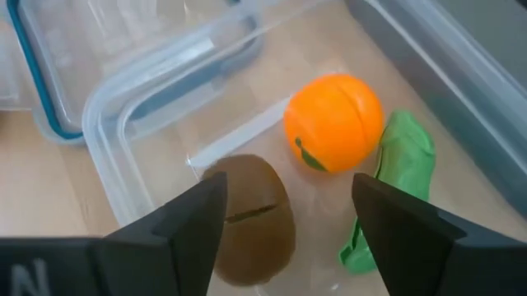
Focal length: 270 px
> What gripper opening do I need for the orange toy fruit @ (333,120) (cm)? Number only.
5.2
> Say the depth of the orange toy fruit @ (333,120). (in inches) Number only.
5.3
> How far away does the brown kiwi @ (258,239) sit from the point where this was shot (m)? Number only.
0.123
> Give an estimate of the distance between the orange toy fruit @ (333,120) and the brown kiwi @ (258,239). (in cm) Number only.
6.8
